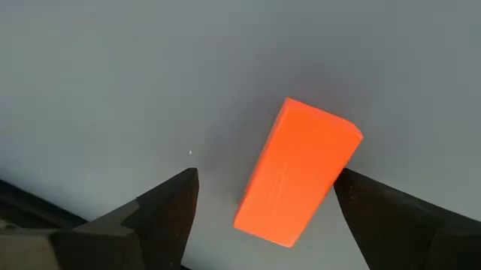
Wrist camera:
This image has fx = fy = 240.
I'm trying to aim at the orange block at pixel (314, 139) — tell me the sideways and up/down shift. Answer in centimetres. Correction is 1.8 centimetres right and 2.2 centimetres up.
